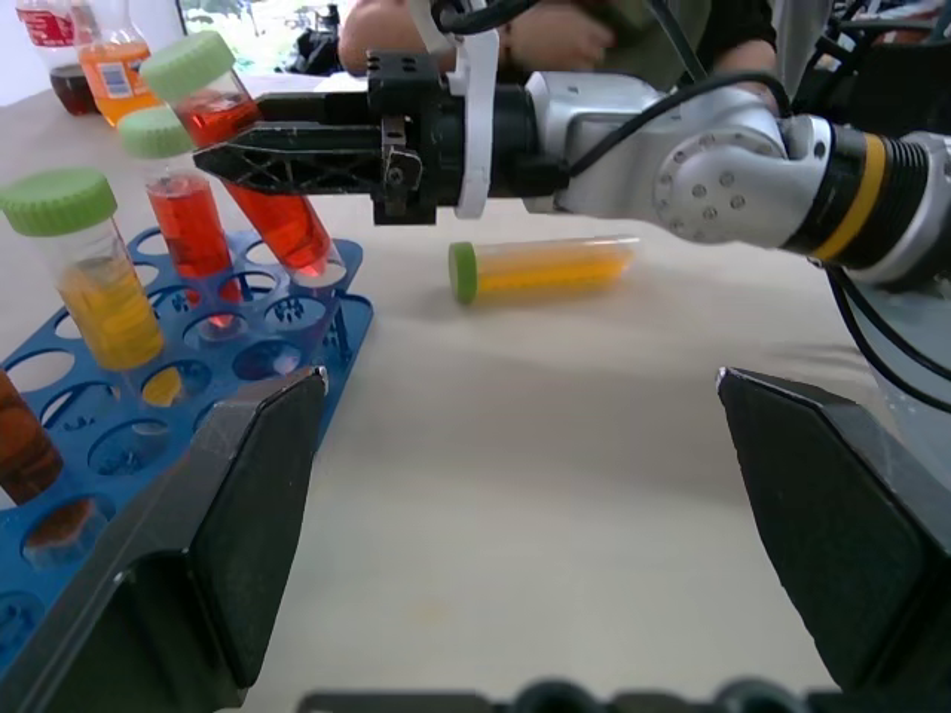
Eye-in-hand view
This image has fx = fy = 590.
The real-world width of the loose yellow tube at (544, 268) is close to 4 centimeters.
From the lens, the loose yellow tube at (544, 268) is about 36 centimeters away.
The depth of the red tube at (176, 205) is 28 centimeters.
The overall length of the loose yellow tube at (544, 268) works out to 11 centimeters.
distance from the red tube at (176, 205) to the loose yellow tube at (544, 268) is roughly 21 centimeters
